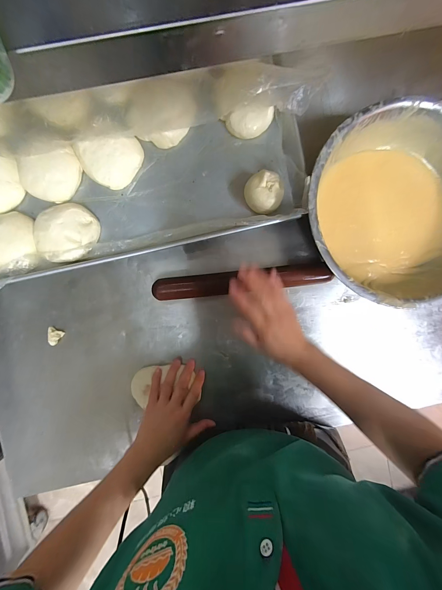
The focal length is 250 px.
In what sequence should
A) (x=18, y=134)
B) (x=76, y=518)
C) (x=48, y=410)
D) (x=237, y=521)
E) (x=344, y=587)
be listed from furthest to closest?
(x=48, y=410) > (x=18, y=134) > (x=76, y=518) > (x=237, y=521) > (x=344, y=587)

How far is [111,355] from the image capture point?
0.486m

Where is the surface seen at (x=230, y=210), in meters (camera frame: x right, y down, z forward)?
(0.017, -0.156, 0.471)

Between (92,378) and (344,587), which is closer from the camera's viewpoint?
(344,587)

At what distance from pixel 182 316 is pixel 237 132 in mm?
351

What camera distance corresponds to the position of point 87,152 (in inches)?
17.11

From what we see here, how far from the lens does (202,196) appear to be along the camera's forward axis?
0.473m

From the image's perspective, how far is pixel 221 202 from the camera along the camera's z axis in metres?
0.475

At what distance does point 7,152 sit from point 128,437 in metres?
0.547

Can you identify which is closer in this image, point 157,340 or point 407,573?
point 407,573

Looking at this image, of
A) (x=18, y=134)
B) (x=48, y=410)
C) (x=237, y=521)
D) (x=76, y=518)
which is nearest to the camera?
(x=237, y=521)

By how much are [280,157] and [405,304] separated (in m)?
0.332

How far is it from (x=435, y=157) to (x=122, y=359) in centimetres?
68.5

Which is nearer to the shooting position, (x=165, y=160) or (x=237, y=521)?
(x=237, y=521)

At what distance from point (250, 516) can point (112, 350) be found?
0.371m

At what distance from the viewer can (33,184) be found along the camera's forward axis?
16.87 inches

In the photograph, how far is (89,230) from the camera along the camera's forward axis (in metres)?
0.447

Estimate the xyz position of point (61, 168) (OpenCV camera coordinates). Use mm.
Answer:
(-270, -214, 432)

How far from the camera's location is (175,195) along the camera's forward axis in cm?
47.0

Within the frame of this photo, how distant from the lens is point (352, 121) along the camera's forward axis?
39.5 centimetres

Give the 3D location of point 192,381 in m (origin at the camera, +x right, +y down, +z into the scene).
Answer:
(-0.051, 0.155, 0.460)

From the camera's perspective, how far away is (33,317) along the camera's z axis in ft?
1.559

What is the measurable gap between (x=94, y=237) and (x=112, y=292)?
0.102m
